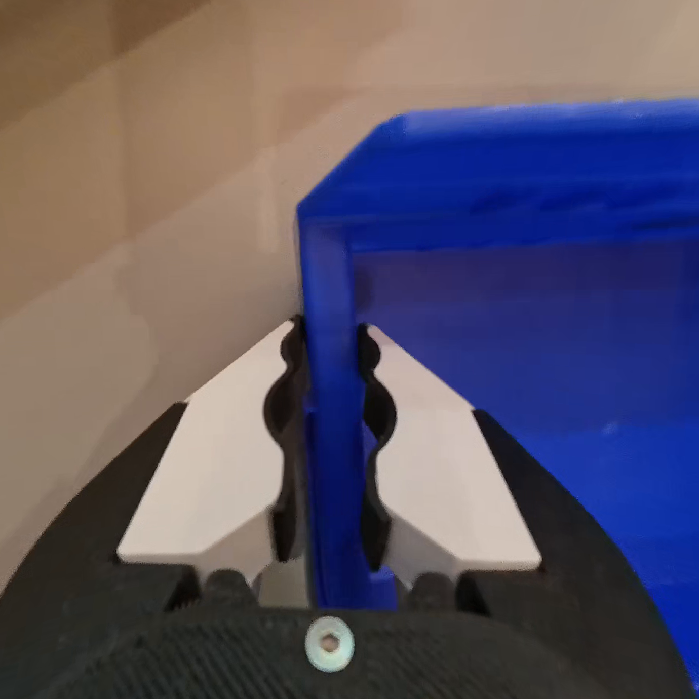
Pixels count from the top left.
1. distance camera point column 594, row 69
18.3 centimetres
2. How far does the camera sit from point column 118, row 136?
15.3 centimetres
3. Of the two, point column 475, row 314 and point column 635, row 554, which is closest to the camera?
point column 475, row 314
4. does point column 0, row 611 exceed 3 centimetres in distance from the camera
yes
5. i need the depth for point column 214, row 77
15.7 centimetres
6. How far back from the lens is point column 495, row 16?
17.2 centimetres
